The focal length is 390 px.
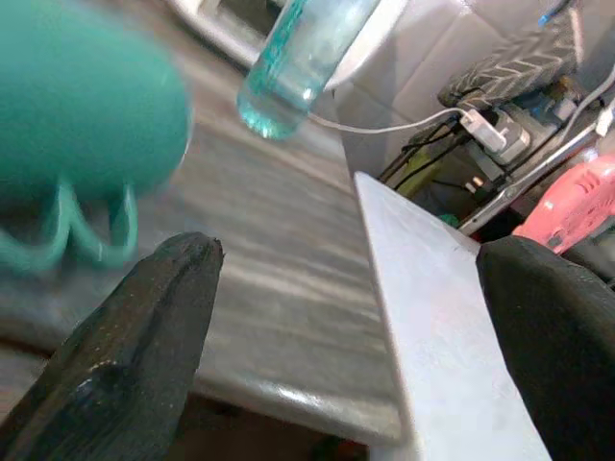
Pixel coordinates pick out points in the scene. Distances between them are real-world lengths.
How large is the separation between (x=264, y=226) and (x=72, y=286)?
5.21 inches

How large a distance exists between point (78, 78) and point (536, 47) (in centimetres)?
69.1

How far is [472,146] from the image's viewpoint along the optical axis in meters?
0.629

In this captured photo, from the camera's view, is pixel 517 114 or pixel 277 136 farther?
pixel 517 114

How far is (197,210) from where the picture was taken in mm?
239

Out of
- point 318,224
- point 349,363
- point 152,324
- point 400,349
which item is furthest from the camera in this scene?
point 318,224

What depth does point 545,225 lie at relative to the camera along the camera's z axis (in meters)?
0.463

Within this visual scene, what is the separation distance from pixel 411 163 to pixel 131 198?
2.267ft

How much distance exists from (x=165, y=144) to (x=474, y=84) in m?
0.634

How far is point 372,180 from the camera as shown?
19.59 inches

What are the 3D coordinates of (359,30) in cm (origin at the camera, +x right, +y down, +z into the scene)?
(4.5, -16.9, 34.2)

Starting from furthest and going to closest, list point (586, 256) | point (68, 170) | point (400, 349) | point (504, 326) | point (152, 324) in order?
1. point (586, 256)
2. point (400, 349)
3. point (68, 170)
4. point (504, 326)
5. point (152, 324)

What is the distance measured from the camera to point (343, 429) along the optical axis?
192 mm

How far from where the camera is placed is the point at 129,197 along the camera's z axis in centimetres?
15.8

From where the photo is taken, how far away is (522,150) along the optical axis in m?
0.584

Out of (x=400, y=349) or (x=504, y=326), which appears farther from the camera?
(x=400, y=349)

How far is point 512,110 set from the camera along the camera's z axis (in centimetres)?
64.4

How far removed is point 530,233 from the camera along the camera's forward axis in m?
0.474

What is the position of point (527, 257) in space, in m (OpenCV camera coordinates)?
(0.046, 0.008, 0.083)

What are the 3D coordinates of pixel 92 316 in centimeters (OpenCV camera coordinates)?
(-3.4, 1.5, 6.1)

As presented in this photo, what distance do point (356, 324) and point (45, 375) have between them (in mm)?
211

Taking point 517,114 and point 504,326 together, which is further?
point 517,114
